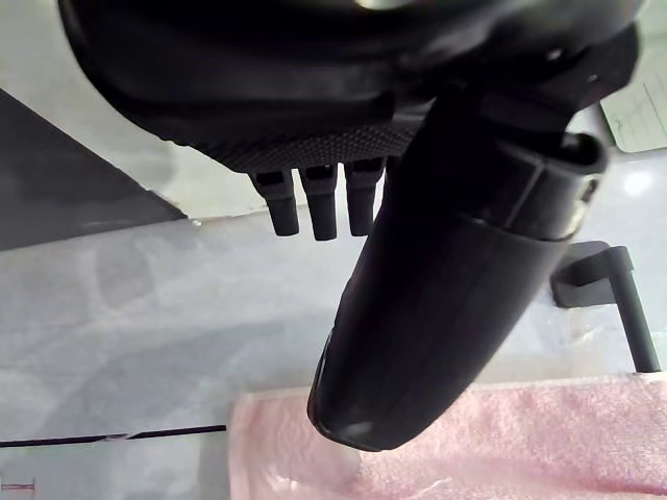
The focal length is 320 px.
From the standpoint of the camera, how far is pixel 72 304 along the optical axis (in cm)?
33.8

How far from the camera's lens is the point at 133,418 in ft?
0.986

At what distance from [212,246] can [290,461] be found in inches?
8.93

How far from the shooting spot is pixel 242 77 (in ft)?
0.151

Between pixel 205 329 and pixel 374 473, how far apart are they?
20.8 centimetres

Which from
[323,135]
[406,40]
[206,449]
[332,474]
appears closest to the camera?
[406,40]

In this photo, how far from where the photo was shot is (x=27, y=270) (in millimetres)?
354

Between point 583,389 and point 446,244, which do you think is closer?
point 446,244

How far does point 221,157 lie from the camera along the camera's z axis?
0.079 metres

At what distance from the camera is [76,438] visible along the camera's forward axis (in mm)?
299

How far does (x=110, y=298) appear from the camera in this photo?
0.336m

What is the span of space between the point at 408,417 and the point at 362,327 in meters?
0.024

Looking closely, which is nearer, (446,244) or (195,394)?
(446,244)

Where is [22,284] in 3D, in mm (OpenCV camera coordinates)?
(-371, 28, 349)

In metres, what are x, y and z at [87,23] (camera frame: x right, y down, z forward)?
(-0.034, -0.031, 0.040)

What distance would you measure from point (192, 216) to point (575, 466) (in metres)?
0.411

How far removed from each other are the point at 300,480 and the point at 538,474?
0.545 feet

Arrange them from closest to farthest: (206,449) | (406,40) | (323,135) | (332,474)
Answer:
(406,40), (323,135), (332,474), (206,449)

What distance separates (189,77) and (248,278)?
30.1 centimetres

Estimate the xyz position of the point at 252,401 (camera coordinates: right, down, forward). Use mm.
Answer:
(-78, 114, 253)

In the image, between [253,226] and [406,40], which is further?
[253,226]

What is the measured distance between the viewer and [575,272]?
0.292m

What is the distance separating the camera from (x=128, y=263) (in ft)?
1.136
